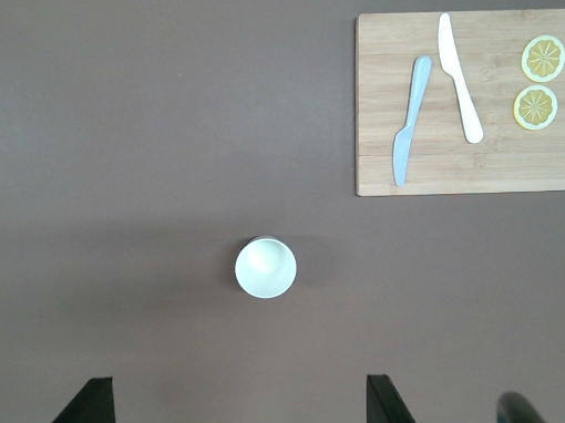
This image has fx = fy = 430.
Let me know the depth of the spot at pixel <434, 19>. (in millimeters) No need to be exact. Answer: 575
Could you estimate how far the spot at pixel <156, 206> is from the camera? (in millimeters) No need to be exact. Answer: 599
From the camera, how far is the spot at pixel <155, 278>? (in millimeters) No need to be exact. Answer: 611
